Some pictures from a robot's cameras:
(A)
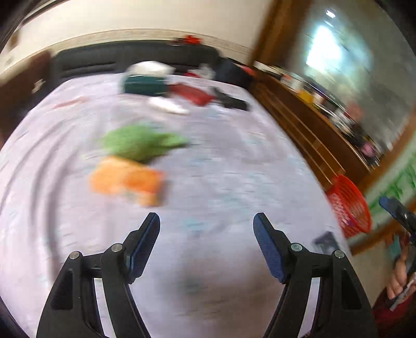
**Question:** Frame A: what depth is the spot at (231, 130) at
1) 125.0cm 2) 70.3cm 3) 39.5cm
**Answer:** 3

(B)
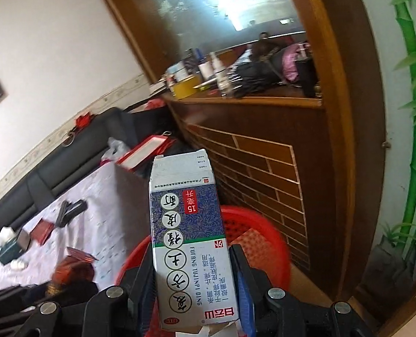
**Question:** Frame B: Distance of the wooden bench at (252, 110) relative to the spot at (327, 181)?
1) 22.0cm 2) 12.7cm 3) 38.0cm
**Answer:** 1

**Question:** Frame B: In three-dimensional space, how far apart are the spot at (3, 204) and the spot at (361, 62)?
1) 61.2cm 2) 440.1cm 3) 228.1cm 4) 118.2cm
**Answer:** 3

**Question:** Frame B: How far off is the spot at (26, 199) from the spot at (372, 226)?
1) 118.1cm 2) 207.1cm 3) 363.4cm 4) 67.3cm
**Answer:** 2

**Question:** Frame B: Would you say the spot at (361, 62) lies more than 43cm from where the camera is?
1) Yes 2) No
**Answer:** 2

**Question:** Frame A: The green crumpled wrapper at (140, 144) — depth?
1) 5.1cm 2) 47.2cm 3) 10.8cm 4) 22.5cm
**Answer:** 4

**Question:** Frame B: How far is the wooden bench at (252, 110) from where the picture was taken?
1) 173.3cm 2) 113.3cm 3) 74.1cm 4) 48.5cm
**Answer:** 4

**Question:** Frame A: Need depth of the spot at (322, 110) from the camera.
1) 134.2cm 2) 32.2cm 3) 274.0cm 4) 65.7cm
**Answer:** 4

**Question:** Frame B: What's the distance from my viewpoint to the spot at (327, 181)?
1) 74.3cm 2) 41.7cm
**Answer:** 2

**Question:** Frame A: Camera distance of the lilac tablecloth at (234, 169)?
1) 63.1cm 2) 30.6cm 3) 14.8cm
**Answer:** 2

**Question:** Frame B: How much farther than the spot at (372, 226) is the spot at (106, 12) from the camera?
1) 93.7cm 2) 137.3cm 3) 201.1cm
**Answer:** 1

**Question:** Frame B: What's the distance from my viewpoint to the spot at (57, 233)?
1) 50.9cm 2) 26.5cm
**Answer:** 1

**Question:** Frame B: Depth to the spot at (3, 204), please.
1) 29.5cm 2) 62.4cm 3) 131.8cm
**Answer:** 3

